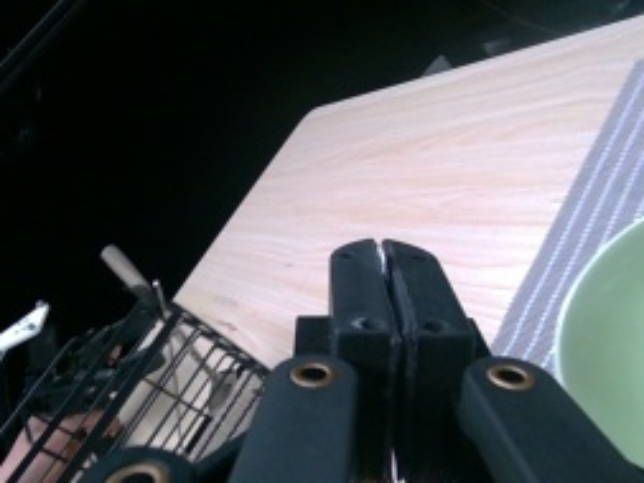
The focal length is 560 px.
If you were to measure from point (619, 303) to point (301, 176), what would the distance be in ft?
1.63

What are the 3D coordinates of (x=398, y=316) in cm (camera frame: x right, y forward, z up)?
(1.2, 8.6, -1.2)

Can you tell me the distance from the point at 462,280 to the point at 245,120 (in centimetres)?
110.6

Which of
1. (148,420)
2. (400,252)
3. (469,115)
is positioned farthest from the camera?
(148,420)

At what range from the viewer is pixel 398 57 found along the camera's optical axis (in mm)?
1645

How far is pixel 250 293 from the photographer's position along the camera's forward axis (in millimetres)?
583

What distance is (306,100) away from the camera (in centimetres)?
148.0

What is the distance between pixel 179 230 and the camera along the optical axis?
1329mm

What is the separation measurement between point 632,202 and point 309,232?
1.058 ft

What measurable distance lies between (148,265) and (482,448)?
4.280ft

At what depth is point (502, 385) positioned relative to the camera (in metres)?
0.07

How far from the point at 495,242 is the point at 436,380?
1.028ft

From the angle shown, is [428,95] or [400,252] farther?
[428,95]

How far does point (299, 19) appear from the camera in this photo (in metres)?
1.43

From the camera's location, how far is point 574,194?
350 mm

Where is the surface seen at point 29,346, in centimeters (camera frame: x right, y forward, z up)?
(-27.1, 50.9, -9.8)

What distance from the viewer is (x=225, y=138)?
136.4 centimetres

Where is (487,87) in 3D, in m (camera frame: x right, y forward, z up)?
(0.152, 0.507, 0.142)

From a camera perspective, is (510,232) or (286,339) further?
(286,339)

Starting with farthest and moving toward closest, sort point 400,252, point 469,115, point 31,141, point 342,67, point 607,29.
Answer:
point 342,67 → point 31,141 → point 469,115 → point 607,29 → point 400,252

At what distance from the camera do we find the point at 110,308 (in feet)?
4.13

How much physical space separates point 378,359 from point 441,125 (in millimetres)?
473

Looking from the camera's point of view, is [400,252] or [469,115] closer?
[400,252]
